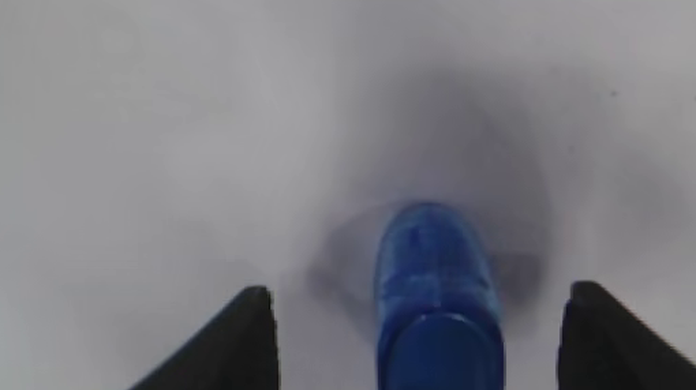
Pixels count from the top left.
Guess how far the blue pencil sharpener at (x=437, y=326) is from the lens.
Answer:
Estimated at 9.6cm.
